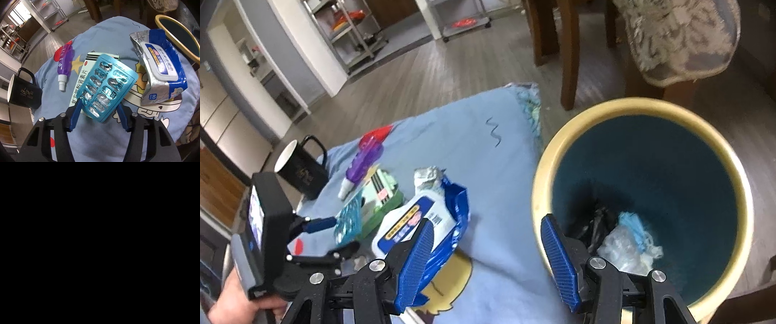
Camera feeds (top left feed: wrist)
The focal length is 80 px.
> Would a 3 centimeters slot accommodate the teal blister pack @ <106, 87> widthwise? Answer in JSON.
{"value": false}
